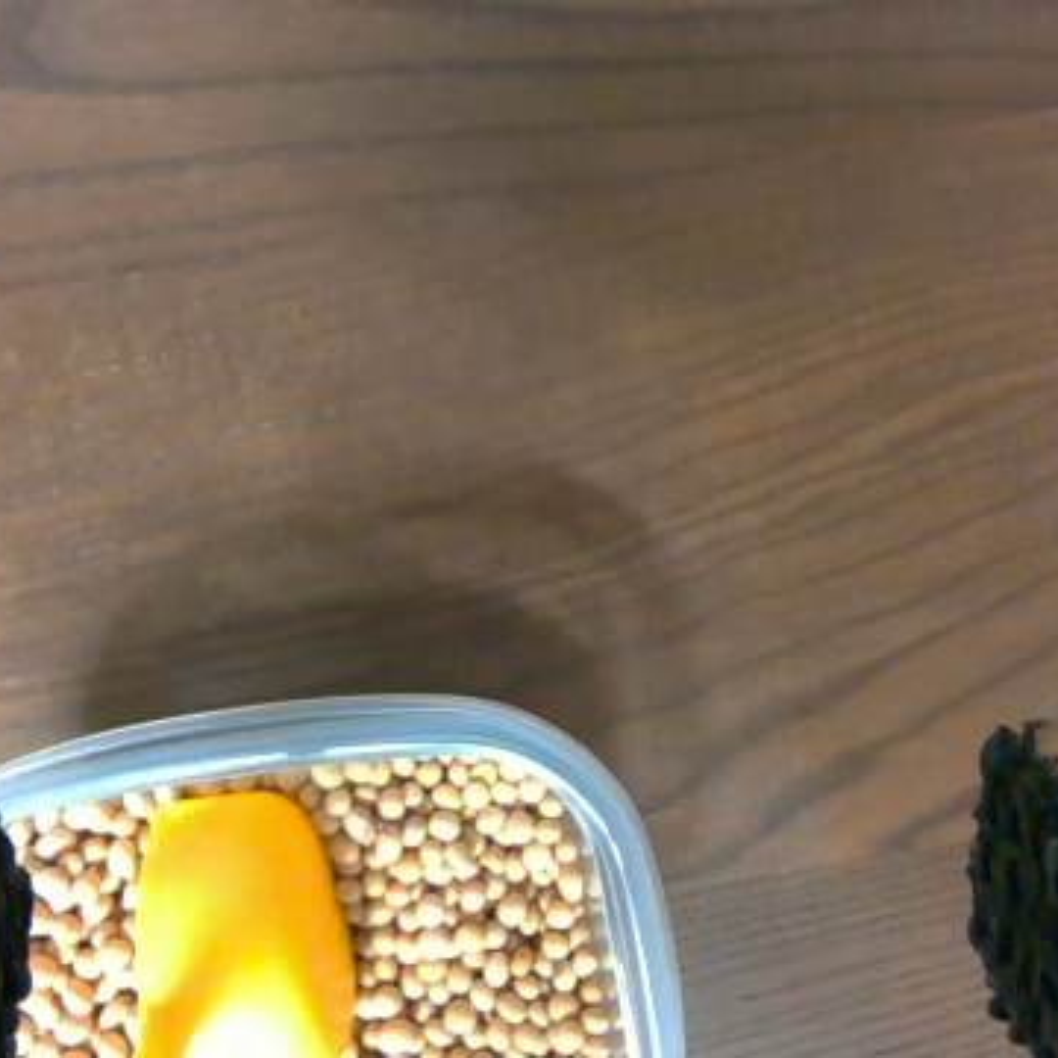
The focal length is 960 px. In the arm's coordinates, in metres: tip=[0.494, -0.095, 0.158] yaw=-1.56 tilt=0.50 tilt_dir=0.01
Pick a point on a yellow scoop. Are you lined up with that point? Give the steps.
Yellow scoop: at (245, 941)
Spot straight below the gripper: (469, 732)
Error right in the image ≈ -0.042 m
Error up in the image ≈ -0.039 m
Image right, in the arm's axes = (cos(yaw), sin(yaw)) = (cos(-1.56), sin(-1.56)) = (0.011, -1.000)
Image up, in the arm's axes = (-sin(yaw), cos(yaw)) = (1.000, 0.011)
Move = error right * image right + error up * image up = -0.042 * (0.011, -1.000) + (-0.039) * (1.000, 0.011) = (-0.039, 0.042) m
Goal = tip + move = (0.494, -0.095) + (-0.039, 0.042) = (0.455, -0.053) m
Distance to move = sqrt((-0.039)^2 + 0.042^2) = 0.057 m
Lined up (within 0.02 m)? 0.057 >= 0.02, so no
